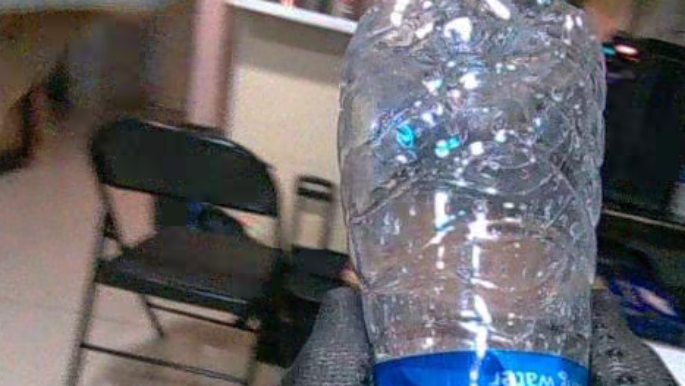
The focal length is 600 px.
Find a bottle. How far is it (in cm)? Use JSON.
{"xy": [471, 97], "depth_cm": 8.4}
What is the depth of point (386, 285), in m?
0.080
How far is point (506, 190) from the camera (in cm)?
8.1
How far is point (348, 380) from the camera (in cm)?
7.1
